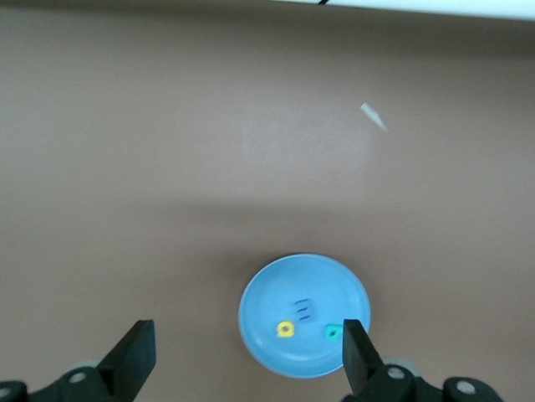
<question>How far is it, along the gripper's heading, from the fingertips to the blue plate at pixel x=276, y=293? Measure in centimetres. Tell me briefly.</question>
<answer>Close to 33.4 cm.</answer>
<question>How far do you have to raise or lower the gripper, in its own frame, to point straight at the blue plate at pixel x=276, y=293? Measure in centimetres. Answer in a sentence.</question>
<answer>Shift 10.6 cm down.</answer>
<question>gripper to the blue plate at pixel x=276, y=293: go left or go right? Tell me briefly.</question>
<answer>My answer: right.</answer>
